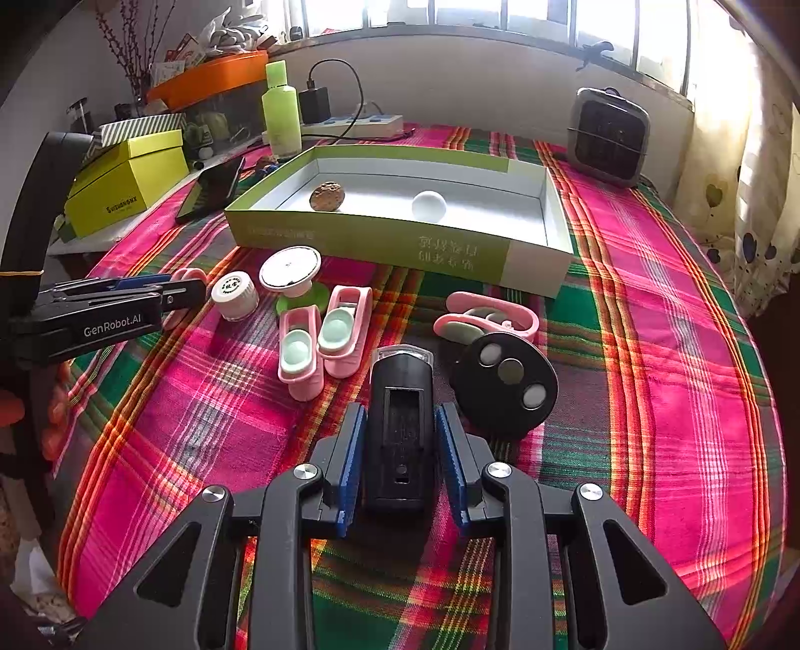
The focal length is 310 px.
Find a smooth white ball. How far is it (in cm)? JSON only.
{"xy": [429, 206], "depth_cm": 20.9}
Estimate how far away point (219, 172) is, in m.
0.334
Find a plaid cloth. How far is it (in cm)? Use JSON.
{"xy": [645, 346], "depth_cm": 14.5}
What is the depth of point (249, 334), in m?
0.163
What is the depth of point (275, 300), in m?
0.179
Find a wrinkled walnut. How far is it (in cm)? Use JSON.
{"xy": [326, 199], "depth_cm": 22.4}
